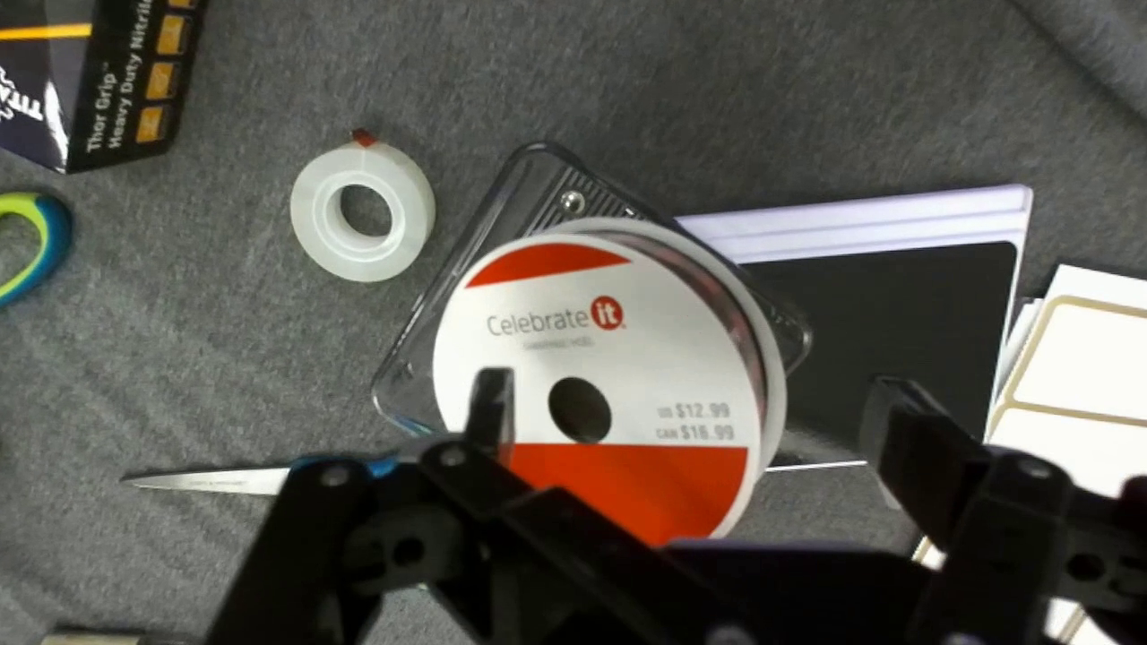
the white tape roll located at 364,258 physical width:
55 millimetres
the red-and-white spool-the white tape roll located at 364,258 closer to camera:
the red-and-white spool
